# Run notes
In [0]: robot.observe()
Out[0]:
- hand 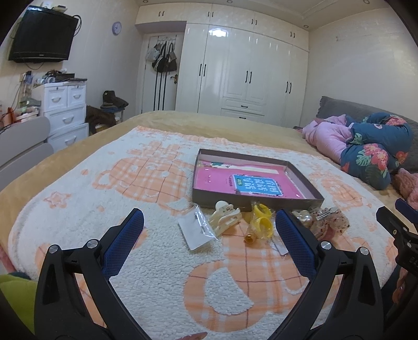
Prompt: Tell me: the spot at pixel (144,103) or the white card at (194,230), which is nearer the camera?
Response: The white card at (194,230)

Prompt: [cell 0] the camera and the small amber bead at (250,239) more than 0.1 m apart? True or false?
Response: True

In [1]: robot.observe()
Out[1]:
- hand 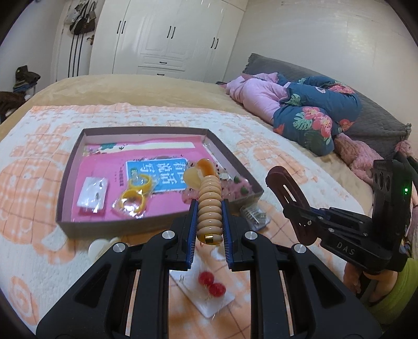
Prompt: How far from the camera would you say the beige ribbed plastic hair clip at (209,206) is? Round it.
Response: Roughly 0.1 m

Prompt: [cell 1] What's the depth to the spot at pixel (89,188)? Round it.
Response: Roughly 0.2 m

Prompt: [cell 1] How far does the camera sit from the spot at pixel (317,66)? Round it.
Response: Roughly 1.2 m

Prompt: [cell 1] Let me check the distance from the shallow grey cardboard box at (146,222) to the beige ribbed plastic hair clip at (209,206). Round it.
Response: Roughly 0.1 m

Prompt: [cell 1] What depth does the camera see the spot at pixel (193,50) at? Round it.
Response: Roughly 2.2 m

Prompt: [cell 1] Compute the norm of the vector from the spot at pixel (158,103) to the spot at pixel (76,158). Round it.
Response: Roughly 0.5 m

